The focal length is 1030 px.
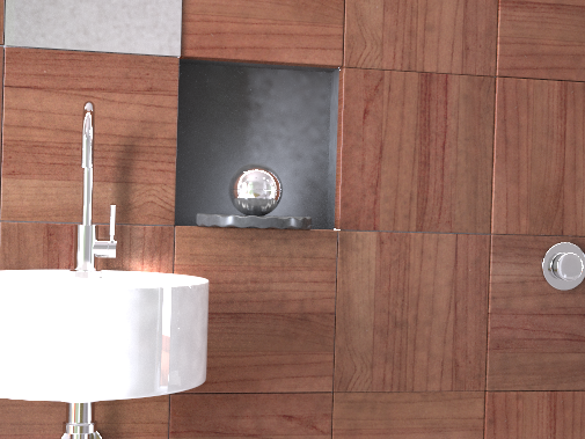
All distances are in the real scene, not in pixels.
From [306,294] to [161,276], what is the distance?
0.29 meters

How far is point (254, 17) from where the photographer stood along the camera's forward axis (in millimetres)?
1969

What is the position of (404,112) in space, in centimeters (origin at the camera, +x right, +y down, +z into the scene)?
(22, -21, 202)

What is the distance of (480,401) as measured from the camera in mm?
2062

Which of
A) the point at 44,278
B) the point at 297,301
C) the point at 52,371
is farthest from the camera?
the point at 297,301

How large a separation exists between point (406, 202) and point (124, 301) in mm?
702

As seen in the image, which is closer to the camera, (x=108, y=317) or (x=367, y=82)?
(x=108, y=317)

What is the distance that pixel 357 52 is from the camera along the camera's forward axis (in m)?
2.00

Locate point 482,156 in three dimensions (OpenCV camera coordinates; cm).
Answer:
(38, -13, 205)

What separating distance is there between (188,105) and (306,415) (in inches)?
25.8

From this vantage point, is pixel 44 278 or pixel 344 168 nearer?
pixel 44 278

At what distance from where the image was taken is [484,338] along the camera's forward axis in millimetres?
2061

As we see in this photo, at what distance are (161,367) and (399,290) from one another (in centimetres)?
62

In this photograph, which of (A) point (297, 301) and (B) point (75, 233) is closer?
(B) point (75, 233)

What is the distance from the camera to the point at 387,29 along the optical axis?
202 cm

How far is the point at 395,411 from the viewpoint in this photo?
203 cm

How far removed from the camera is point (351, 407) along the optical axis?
6.61 feet

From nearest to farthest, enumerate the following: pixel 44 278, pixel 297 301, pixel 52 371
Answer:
pixel 52 371 → pixel 44 278 → pixel 297 301

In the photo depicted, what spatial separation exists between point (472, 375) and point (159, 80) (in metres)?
0.85

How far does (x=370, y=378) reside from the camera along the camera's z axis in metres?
2.02

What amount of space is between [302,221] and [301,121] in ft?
0.92

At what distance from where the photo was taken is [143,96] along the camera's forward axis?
1.93 meters

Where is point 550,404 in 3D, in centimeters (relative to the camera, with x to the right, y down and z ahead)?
(53, 38, 208)
